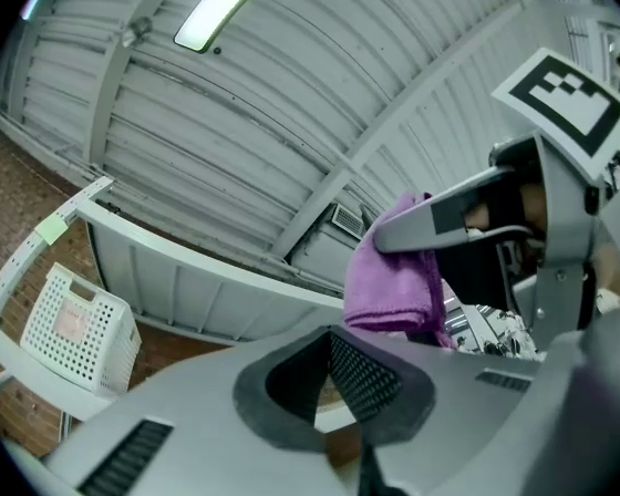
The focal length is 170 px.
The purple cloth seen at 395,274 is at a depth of 12.0 cm.
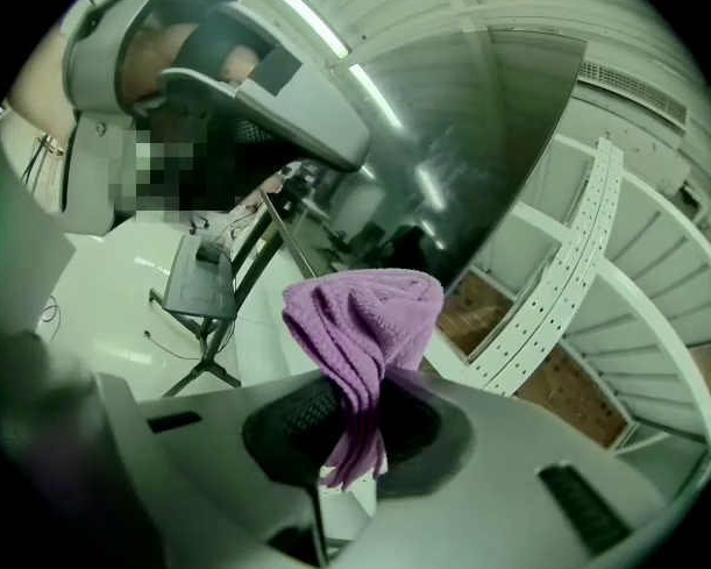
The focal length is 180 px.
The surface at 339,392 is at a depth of 8.2 cm.
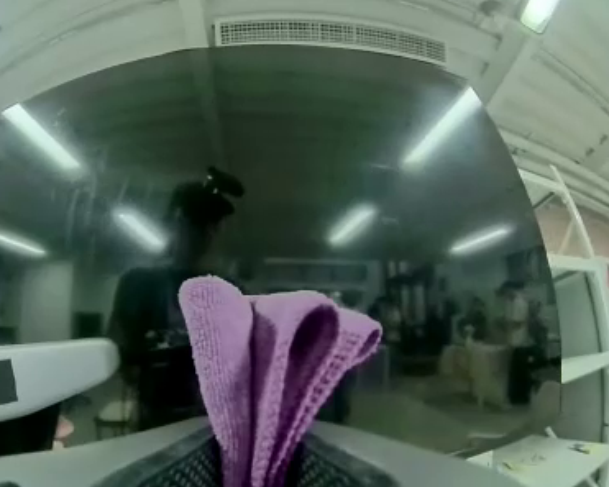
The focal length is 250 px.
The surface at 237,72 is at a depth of 153.2 cm.
